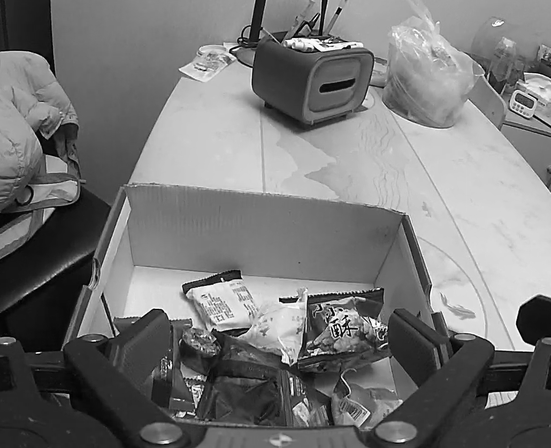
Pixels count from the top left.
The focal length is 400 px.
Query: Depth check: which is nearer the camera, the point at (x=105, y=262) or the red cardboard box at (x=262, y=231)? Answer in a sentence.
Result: The closer one is the point at (x=105, y=262).
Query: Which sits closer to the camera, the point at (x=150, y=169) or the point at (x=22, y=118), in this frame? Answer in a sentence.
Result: The point at (x=150, y=169) is in front.
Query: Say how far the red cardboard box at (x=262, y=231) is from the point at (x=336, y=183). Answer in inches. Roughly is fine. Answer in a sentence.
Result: It comes to 9 inches.
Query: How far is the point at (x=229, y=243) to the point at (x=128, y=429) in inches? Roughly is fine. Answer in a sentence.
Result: They're about 14 inches apart.
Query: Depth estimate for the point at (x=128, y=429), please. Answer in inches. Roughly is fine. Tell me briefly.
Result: Maybe 2 inches.
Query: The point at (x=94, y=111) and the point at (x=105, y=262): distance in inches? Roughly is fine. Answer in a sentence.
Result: The distance is about 42 inches.
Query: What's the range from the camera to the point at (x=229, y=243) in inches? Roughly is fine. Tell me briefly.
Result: 16 inches, roughly.
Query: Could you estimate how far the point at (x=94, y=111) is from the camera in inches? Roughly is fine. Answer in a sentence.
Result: The point at (x=94, y=111) sits about 47 inches away.
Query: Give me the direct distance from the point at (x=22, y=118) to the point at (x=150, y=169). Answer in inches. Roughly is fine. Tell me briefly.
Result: Looks like 20 inches.
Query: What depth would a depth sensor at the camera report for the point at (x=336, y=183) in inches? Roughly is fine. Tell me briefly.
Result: Somewhere near 24 inches.
